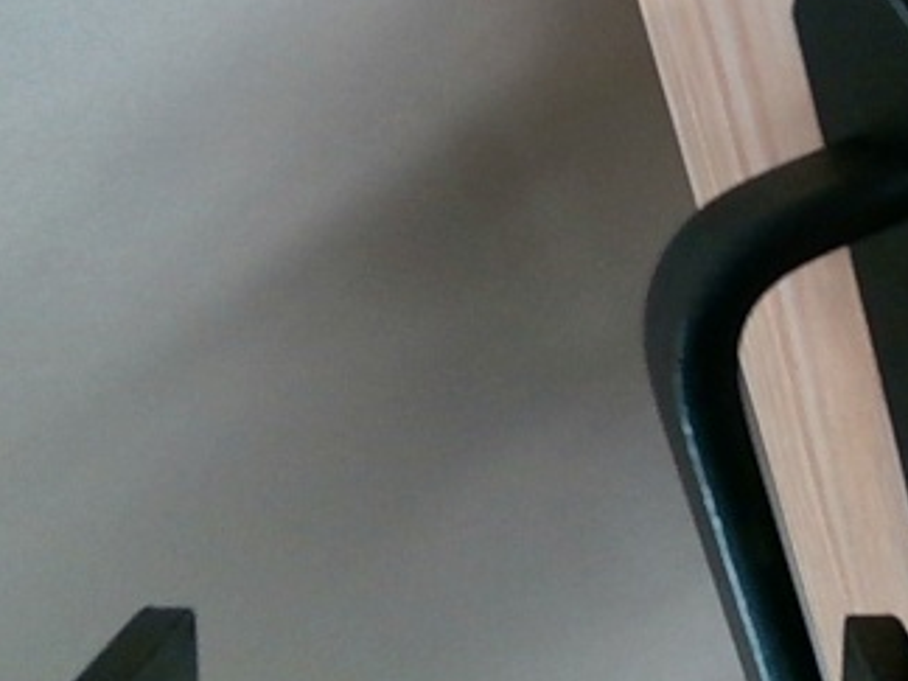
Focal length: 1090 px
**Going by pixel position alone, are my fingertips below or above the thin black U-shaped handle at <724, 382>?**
below

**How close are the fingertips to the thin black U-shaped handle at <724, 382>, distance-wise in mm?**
56 millimetres

